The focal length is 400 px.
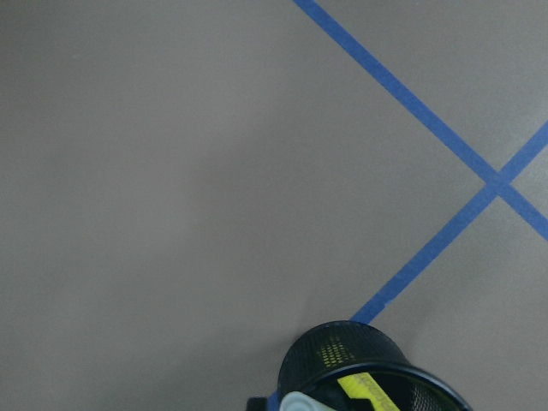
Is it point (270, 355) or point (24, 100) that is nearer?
point (270, 355)

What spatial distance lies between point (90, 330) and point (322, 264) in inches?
6.11

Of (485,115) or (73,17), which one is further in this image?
(73,17)

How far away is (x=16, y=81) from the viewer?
0.274 m

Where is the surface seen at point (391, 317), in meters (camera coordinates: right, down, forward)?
(0.073, 0.070, 0.246)

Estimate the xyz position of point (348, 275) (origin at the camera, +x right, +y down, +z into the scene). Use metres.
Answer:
(0.047, 0.045, 0.249)

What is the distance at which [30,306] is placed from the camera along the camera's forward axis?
0.845ft

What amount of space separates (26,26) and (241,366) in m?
0.277

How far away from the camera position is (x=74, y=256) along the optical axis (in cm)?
25.9

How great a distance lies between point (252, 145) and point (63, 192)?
0.130 metres

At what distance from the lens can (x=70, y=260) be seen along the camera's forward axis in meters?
0.259

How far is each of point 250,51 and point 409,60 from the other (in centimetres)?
10.6

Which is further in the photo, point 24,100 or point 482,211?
point 24,100

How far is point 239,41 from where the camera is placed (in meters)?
0.268

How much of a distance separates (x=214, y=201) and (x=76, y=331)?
122mm

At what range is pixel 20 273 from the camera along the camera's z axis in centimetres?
26.0

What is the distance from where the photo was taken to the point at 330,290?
249 millimetres

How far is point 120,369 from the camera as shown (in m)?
0.251

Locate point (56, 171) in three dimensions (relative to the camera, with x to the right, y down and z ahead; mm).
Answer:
(-147, -22, 266)

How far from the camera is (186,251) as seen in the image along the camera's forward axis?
25.6cm

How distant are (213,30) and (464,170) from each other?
19.1 cm
